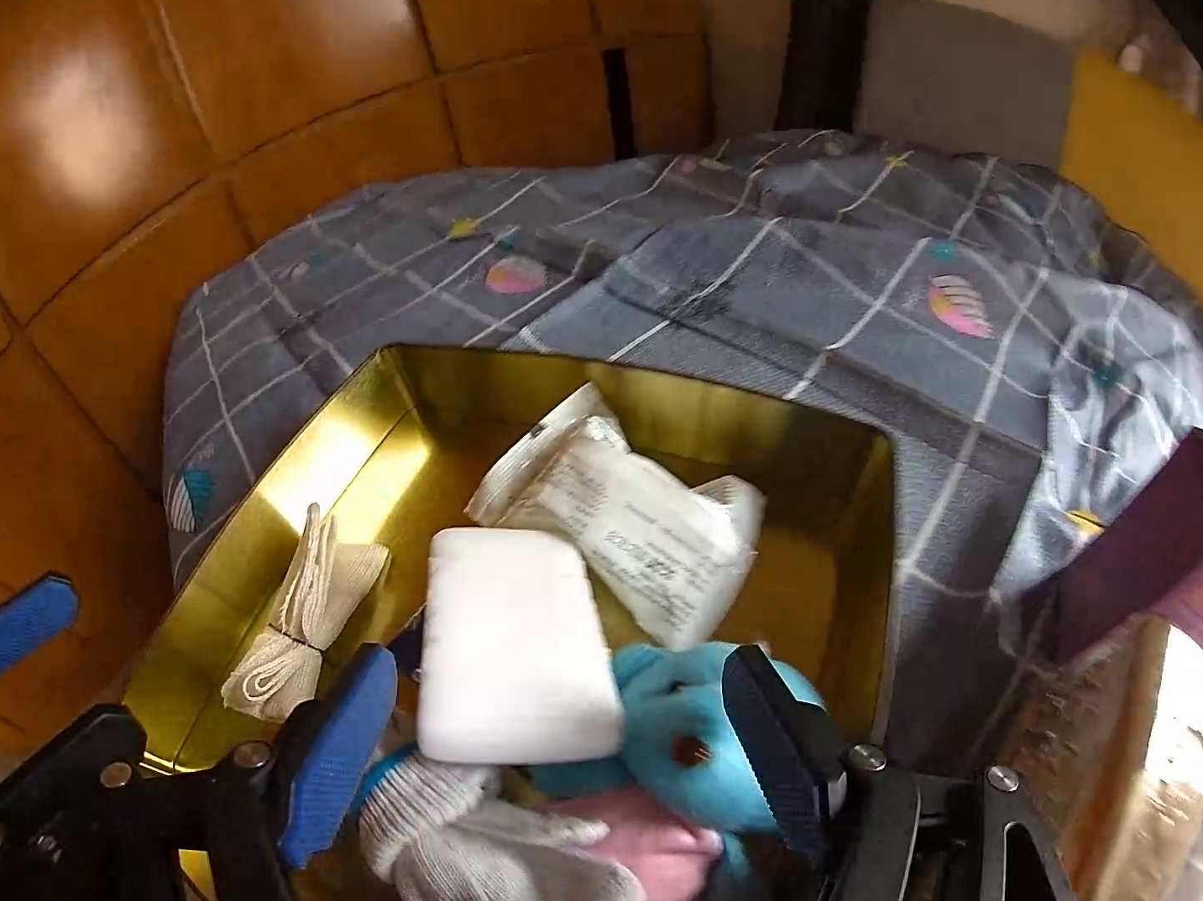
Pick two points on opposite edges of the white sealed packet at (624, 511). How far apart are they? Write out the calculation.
Actual size ≈ 11.7 cm
Edge pixels: (521, 442), (740, 588)
Size in the image = √((740 − 521)² + (588 − 442)²) = 263 px
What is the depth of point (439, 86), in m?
0.642
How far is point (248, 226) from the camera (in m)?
0.601
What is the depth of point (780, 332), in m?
0.305
